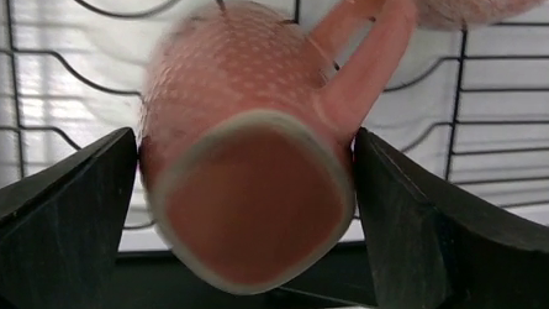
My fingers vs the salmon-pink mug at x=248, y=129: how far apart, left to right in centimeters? right 0.3 cm
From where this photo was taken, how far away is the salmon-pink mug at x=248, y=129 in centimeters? 11.7 cm
